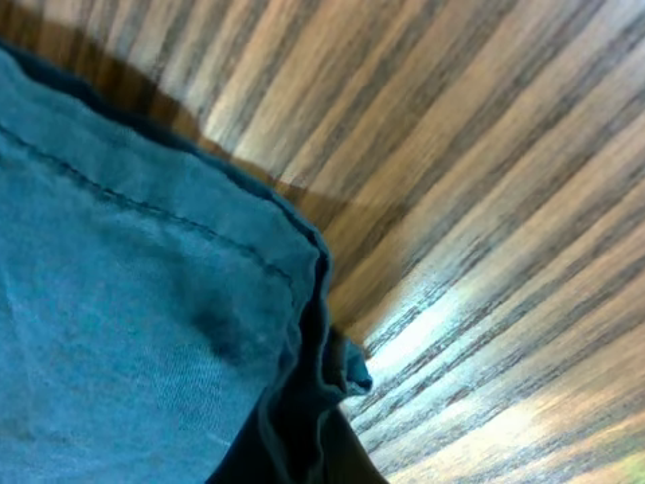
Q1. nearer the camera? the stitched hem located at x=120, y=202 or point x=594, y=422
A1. the stitched hem located at x=120, y=202

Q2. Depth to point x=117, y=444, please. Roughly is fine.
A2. approx. 4 inches

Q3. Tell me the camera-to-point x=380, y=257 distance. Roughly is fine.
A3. approx. 3 inches

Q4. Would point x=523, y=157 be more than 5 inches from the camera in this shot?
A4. no

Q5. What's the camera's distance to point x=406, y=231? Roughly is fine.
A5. approx. 3 inches

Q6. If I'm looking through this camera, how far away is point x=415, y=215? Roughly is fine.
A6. approx. 3 inches

